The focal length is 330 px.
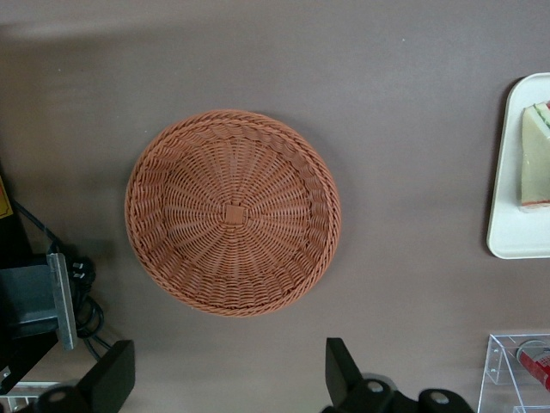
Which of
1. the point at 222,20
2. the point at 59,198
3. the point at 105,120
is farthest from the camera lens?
the point at 59,198

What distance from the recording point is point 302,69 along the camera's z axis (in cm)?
44.9

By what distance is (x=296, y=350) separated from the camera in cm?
57.4

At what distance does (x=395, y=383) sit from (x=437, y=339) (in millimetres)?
111

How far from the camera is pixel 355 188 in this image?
0.493 metres

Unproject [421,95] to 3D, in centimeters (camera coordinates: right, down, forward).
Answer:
(19.8, -15.9, 45.5)

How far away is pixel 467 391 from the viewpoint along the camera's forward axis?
59.1 centimetres

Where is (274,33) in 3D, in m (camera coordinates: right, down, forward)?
(-0.004, -0.234, 0.437)

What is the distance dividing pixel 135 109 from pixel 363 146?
1.072 feet

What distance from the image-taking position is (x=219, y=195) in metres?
0.487

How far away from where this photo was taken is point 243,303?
502 mm

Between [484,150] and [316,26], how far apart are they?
0.958 ft

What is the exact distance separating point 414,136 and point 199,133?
0.298m

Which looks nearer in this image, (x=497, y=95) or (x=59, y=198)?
(x=497, y=95)

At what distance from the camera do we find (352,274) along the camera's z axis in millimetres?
532

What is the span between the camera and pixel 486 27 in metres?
0.431

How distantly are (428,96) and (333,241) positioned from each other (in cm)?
23.8

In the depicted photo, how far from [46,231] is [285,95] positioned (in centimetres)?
42.0

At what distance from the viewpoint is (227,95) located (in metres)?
0.459

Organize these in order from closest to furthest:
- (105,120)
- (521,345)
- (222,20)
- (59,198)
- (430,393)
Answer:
(430,393) < (222,20) < (105,120) < (59,198) < (521,345)

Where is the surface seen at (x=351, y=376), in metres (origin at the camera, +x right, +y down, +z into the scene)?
(0.026, 0.058, 0.116)

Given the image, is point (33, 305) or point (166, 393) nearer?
point (33, 305)

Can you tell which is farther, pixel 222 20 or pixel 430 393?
pixel 222 20
